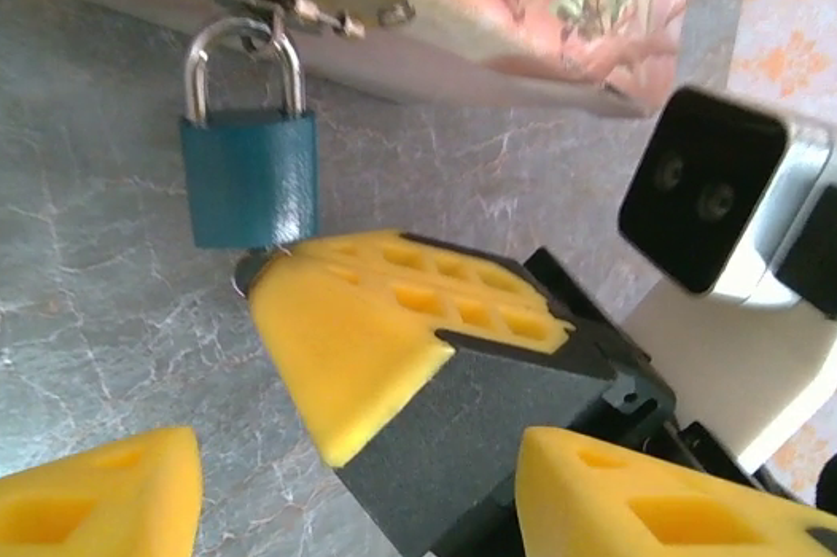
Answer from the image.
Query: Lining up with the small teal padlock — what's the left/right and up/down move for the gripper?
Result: 0.8 in left / 1.3 in up.
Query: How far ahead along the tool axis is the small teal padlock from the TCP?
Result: Approximately 1.4 in.
